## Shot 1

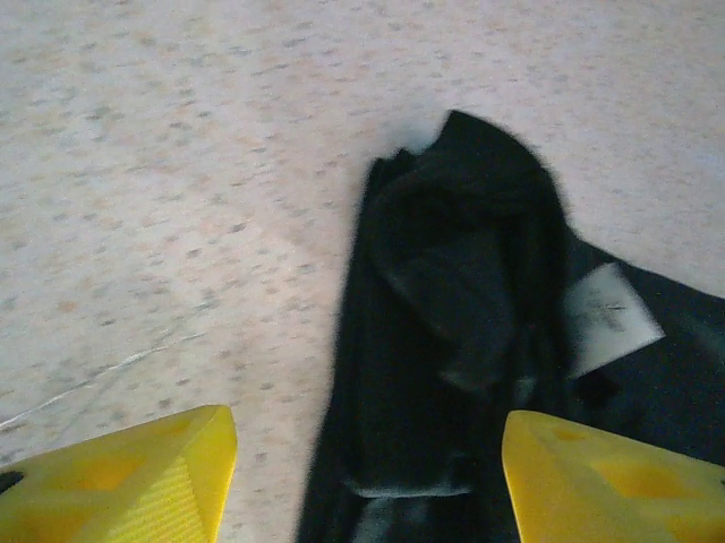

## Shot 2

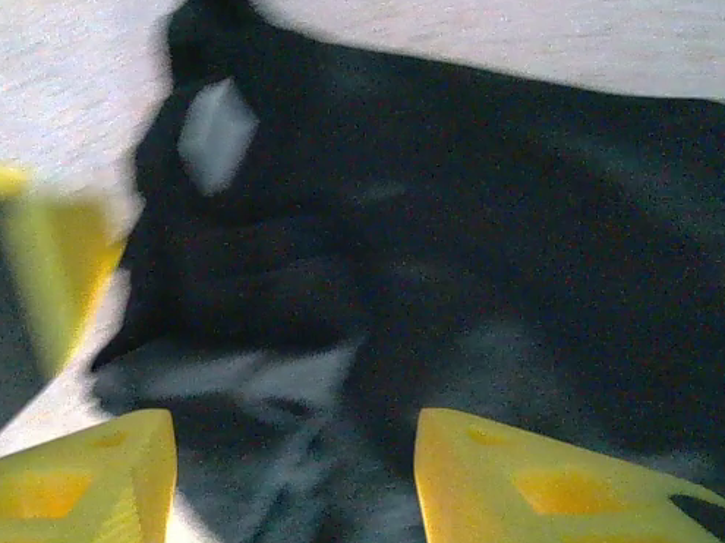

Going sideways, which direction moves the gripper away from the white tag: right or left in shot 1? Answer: left
